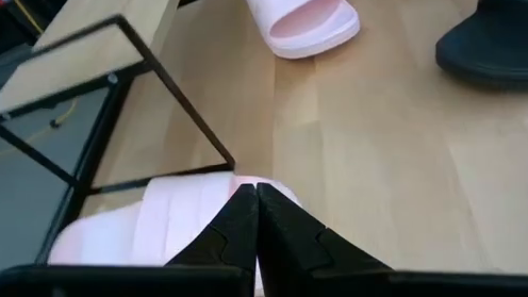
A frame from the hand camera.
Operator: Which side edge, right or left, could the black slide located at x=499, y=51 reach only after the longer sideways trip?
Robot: left
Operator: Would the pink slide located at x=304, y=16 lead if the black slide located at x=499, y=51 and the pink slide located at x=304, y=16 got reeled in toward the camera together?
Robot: no
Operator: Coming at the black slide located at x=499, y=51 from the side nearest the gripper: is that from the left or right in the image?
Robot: left
